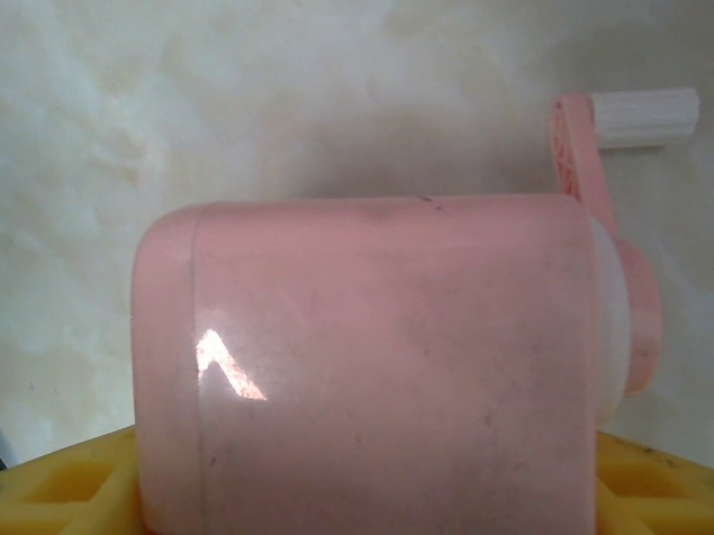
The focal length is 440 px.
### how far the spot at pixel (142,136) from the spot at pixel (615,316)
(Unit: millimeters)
Around 119 mm.

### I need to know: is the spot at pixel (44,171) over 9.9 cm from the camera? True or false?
True.

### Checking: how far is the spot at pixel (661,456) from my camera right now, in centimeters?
It's about 7.0 cm away.

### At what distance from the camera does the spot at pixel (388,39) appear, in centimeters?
It's 10.6 cm away.

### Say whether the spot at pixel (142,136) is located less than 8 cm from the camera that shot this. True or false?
False.

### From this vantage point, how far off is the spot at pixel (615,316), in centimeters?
Approximately 6.7 cm.

